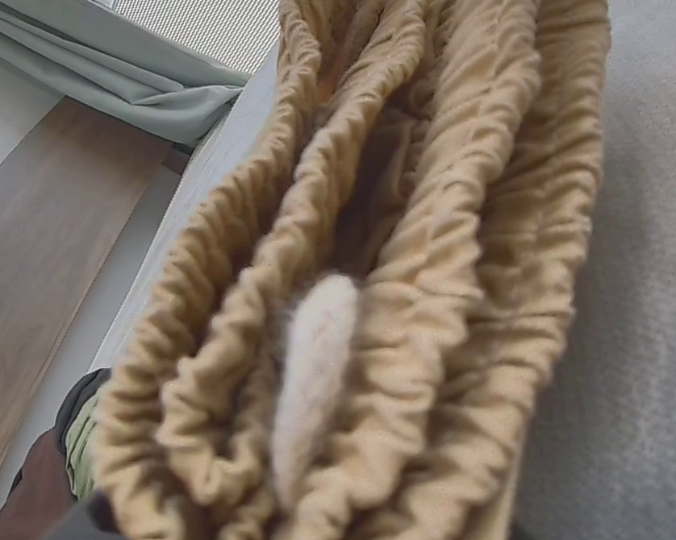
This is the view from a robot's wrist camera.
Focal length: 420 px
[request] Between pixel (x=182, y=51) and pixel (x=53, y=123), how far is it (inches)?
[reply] 18 in
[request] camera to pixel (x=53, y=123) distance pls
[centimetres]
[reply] 101 cm
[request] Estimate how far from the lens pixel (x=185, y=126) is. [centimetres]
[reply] 108 cm
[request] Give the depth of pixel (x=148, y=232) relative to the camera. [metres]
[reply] 1.08 m
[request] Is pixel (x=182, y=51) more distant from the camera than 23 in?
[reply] yes
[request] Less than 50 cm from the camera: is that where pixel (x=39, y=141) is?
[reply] no
